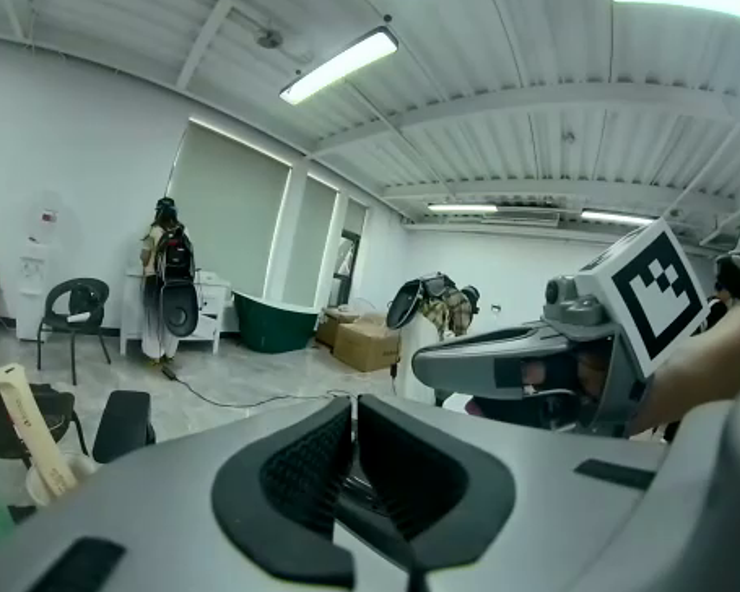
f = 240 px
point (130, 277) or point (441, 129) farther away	point (441, 129)
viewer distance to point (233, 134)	237cm
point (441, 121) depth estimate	193cm
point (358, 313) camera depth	369cm
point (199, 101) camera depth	193cm
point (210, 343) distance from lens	246cm
